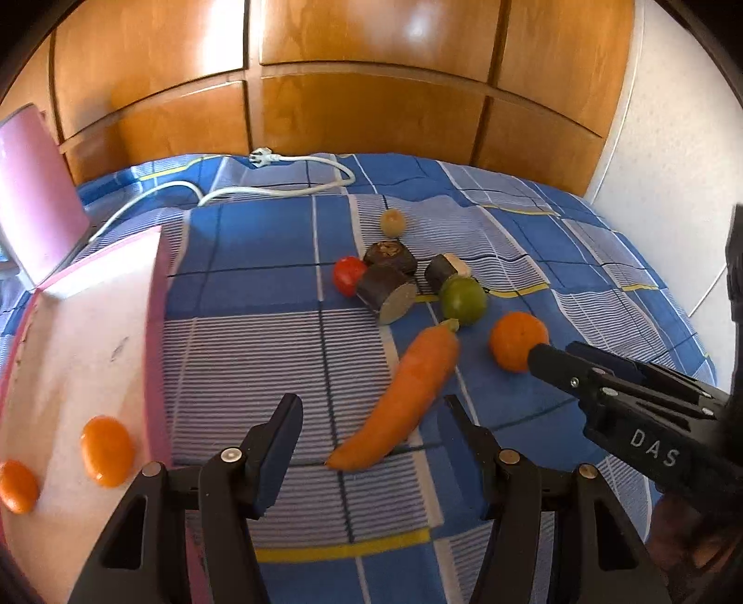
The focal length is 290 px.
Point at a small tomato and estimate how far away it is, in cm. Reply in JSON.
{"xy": [348, 274], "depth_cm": 19.5}
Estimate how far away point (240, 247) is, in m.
0.232
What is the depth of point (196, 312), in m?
0.182
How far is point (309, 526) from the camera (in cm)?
10.7
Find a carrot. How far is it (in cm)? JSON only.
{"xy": [399, 399], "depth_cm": 13.7}
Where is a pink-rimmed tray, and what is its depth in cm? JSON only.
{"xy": [153, 352], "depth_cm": 13.4}
